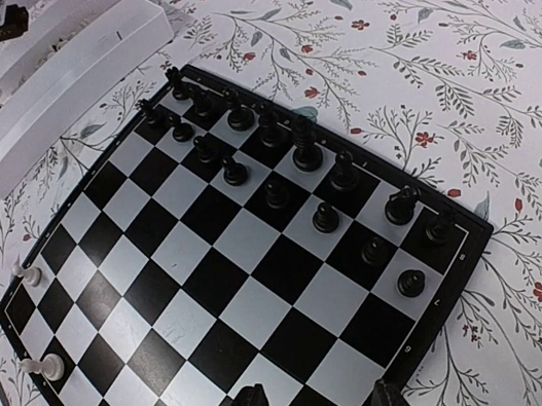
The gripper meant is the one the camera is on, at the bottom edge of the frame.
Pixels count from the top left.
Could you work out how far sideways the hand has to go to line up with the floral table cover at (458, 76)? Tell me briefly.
Roughly 125 mm to the right.
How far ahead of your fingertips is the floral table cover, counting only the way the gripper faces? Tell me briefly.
Close to 231 mm.
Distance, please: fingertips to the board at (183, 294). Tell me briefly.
Roughly 135 mm.
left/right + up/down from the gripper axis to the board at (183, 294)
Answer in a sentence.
Move 80 mm to the left and 40 mm down.
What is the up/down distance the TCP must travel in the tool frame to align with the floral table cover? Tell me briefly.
Roughly 86 mm up.
